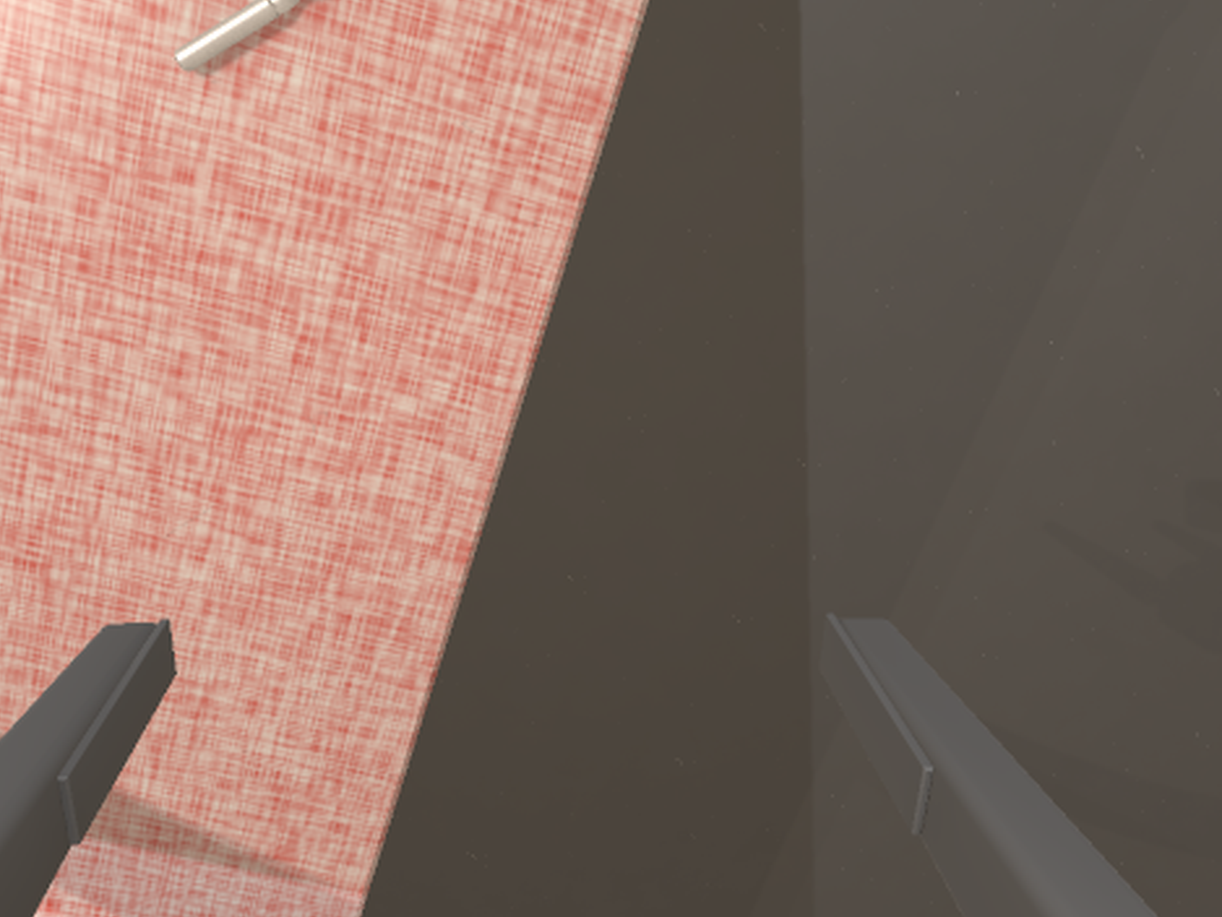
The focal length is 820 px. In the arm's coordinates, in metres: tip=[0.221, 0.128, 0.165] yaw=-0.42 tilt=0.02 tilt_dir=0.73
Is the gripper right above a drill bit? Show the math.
Drill bit: at (280, 1)
Spot straight below the gripper: (496, 337)
Gap right in the image: about -0.057 m
Gap up in the image: about 0.093 m
Image right, in the arm's axes = (cos(yaw), sin(yaw)) = (cos(-0.42), sin(-0.42)) = (0.913, -0.408)
Image up, in the arm's axes = (-sin(yaw), cos(yaw)) = (0.408, 0.913)
Move = gap right * image right + gap up * image up = -0.057 * (0.913, -0.408) + 0.093 * (0.408, 0.913) = (-0.014, 0.108) m
Target = tip + move = (0.221, 0.128) + (-0.014, 0.108) = (0.207, 0.236) m
Length of the move = sqrt((-0.014)^2 + 0.108^2) = 0.109 m
Lined up (within 0.02 m)? 0.109 >= 0.02, so no
